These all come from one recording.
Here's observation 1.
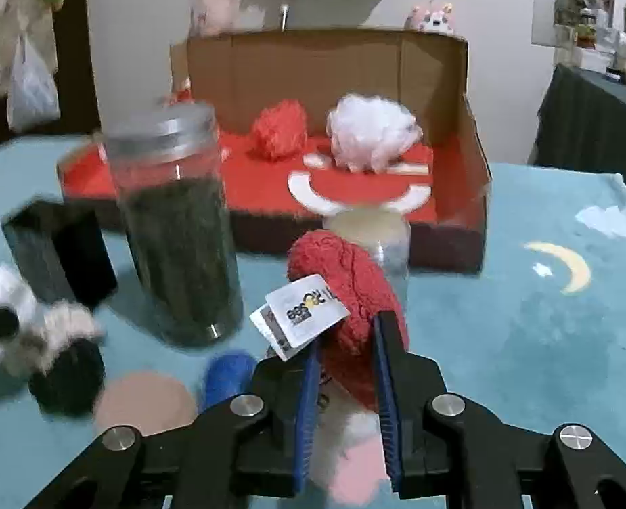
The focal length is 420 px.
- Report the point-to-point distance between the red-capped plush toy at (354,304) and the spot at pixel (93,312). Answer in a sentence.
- My estimate is 8.3 inches.
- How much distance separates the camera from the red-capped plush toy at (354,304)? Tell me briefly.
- 4.5 inches or so.
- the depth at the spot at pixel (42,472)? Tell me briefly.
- Approximately 5.9 inches.
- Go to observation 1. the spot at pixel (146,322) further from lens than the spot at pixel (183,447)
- yes
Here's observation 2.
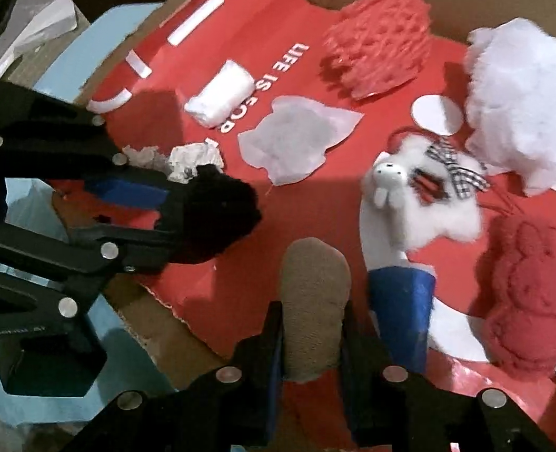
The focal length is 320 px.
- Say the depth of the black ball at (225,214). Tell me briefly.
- Somewhere near 5.4 inches.
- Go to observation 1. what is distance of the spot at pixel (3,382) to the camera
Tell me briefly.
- Depth: 7.6 inches.
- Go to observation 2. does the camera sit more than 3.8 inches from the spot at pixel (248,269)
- yes
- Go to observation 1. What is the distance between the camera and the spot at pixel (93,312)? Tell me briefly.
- 9.8 inches.
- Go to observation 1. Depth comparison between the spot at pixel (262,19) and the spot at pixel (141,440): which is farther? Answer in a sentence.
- The spot at pixel (262,19) is further away.
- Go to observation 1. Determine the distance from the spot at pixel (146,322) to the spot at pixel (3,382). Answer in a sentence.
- The distance is about 4.1 inches.
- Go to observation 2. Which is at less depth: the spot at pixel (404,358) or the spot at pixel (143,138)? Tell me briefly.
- Should be the spot at pixel (404,358).
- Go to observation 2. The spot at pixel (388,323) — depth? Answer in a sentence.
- It's about 4.7 inches away.
